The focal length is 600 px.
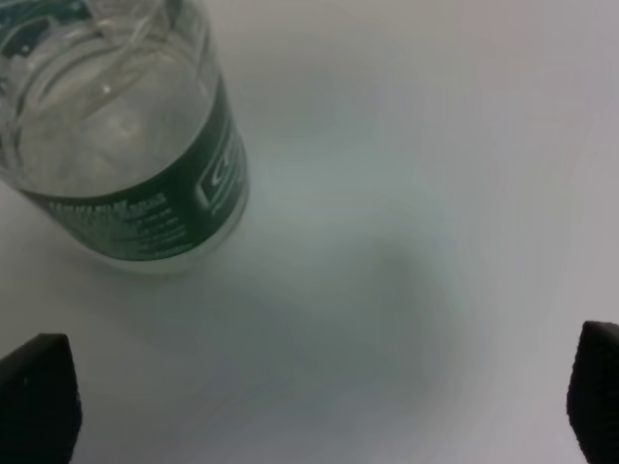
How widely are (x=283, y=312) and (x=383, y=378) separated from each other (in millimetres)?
36

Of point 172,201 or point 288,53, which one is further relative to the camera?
point 288,53

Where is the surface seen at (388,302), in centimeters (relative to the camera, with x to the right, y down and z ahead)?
(2.5, 2.2, 18.9)

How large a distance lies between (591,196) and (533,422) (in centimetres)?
8.0

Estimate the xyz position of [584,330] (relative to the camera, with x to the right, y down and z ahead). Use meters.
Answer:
(0.052, 0.019, 0.114)

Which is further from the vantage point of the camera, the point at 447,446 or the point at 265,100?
the point at 265,100

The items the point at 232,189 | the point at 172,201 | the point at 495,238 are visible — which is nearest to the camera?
the point at 172,201

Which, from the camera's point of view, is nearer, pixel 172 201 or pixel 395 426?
pixel 172 201

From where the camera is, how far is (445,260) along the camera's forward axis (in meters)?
0.195

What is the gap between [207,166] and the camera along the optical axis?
0.435ft

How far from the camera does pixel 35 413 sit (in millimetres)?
99

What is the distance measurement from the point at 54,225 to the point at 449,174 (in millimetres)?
132

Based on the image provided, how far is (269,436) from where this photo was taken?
0.564ft

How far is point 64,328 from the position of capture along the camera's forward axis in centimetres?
18.1

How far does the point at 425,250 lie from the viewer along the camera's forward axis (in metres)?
0.196

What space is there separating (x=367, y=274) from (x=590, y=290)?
0.072 metres

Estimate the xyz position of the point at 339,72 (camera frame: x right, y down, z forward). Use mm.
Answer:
(11, -58, 219)

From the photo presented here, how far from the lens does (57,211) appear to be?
0.413ft

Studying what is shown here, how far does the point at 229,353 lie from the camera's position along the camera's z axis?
18.0cm

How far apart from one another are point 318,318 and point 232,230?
1.51 inches

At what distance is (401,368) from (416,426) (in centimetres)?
1.7

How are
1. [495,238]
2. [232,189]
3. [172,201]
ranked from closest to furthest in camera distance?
1. [172,201]
2. [232,189]
3. [495,238]

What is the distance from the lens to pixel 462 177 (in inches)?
8.13
